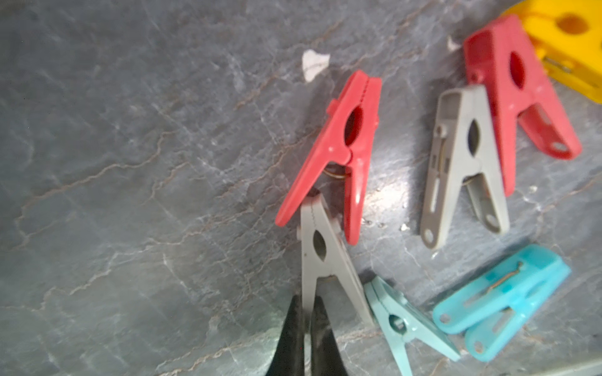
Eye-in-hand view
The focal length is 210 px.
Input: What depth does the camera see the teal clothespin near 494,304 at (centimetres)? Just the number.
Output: 8.9
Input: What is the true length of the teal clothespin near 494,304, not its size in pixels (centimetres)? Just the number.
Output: 4.9
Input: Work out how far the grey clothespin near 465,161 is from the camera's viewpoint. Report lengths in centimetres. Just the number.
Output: 7.1
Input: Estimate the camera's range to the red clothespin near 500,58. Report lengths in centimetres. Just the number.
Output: 6.4
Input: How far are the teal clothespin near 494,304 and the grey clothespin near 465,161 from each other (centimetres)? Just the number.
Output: 6.4
